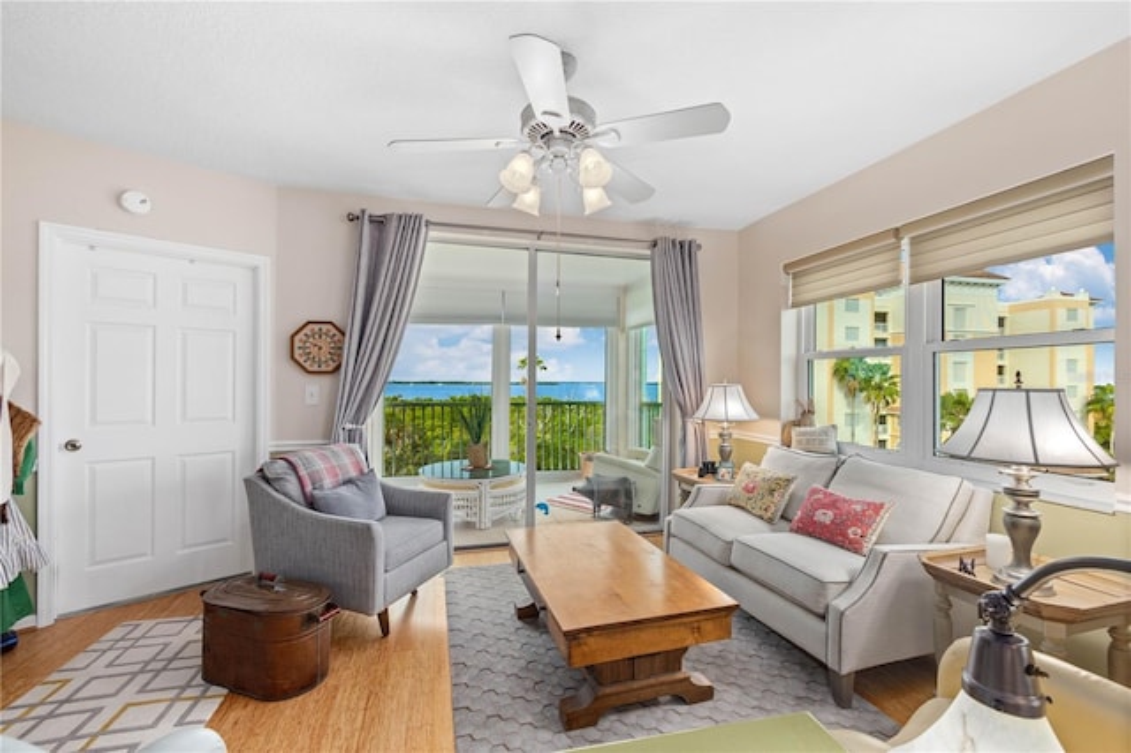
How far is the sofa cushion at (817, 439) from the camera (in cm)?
353.6
